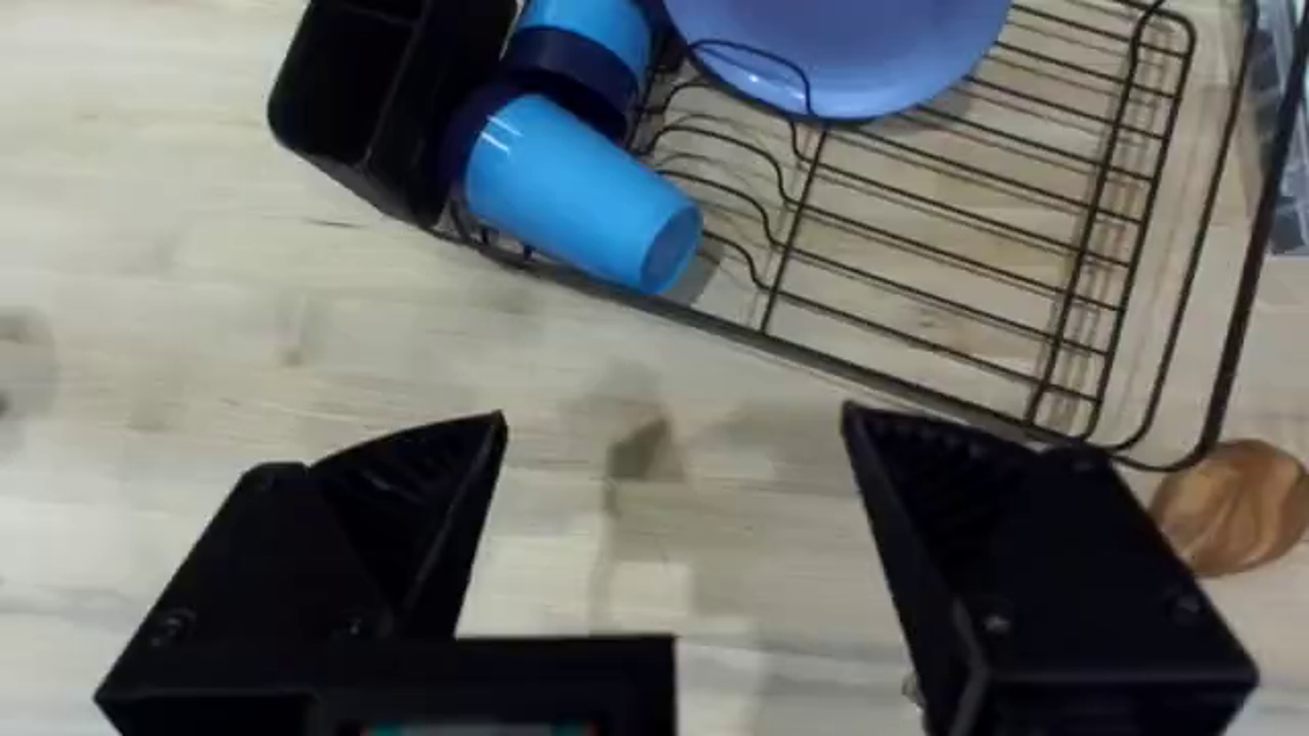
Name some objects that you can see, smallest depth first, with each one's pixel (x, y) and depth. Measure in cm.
blue plastic cup: [530, 170], 35.9 cm
blue plastic cup: [592, 58], 37.4 cm
black utensil holder: [369, 93], 39.5 cm
wooden spoon: [1244, 505], 41.0 cm
blue plate: [847, 60], 42.0 cm
black wire dish rack: [1064, 244], 45.0 cm

